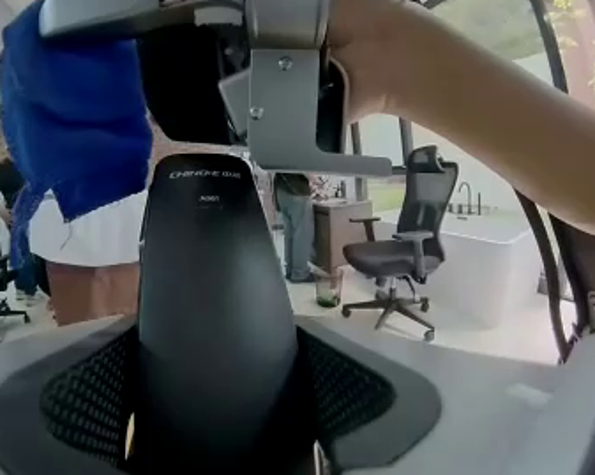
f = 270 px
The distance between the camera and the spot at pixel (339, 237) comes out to 2.37 m.
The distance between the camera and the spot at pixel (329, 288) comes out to 2.32 m.
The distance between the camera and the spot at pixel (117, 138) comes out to 0.10 m.
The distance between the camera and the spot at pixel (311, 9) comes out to 0.08 m.
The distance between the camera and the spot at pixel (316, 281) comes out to 2.50 m.
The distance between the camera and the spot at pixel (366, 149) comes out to 3.65 m.
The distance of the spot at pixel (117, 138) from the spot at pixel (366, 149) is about 3.88 m.
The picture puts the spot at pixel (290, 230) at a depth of 2.52 m.
